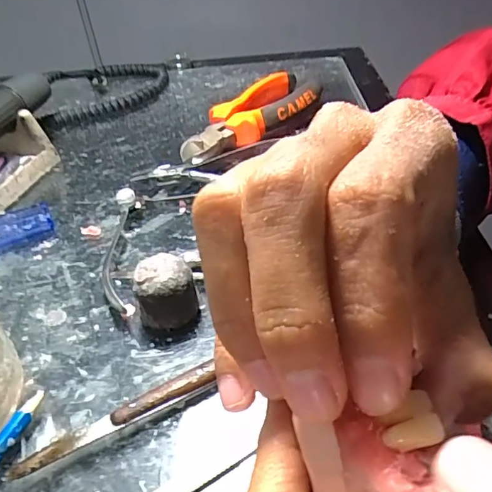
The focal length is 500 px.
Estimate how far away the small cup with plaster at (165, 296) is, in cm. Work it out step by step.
Edge pixels: (165, 253), (165, 331)
True span parallel to the image plane ≈ 4.0 cm
Span in pixels = 331 - 253 = 78 px
Distance = focal length · true span / span in pixels = 500 · 4.0 / 78 = 25.6 cm
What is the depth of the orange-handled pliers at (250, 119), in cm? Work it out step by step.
Edge pixels: (180, 157), (318, 77)
True span parallel to the image plane ≈ 13.2 cm
Span in pixels = √((318 - 180)² + (157 - 77)²) = 160 px
Distance = focal length · true span / span in pixels = 500 · 13.2 / 160 = 41.2 cm
